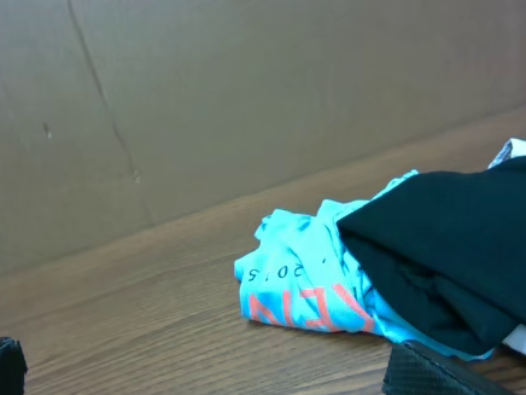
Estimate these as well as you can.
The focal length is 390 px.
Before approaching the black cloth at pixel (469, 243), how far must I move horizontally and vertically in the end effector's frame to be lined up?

The gripper should go 17.5 centimetres to the right and 5.3 centimetres down.

